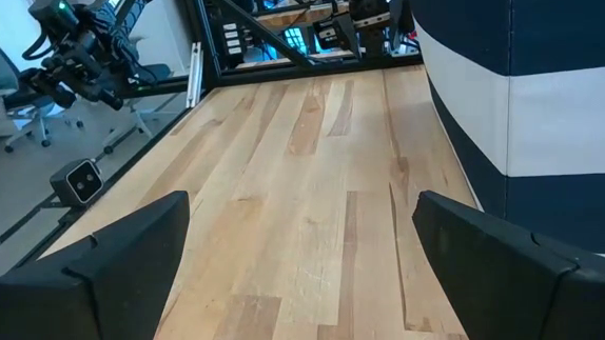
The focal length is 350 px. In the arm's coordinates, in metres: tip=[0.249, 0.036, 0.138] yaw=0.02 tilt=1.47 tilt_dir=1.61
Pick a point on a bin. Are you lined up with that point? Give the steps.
Bin: pixel (511, 100)
Going straight down, the gripper lands: below the picture
Offset right in the picture ≈ 0.114 m
Offset up in the picture ≈ 0.085 m
Picture right, in the arm's axes = (cos(yaw), sin(yaw)) = (cos(0.02), sin(0.02)) = (1.000, 0.020)
Picture up, in the arm's axes = (-sin(yaw), cos(yaw)) = (-0.020, 1.000)
Move = offset right × picture right + offset up × picture up = 0.114 × (1.000, 0.020) + 0.085 × (-0.020, 1.000) = (0.112, 0.087) m
Target = tip + move = (0.249, 0.036) + (0.112, 0.087) = (0.361, 0.123) m
Length of the move = √(0.112² + 0.087²) = 0.142 m
Lined up (within 0.02 m)? 0.142 ≥ 0.02, so no
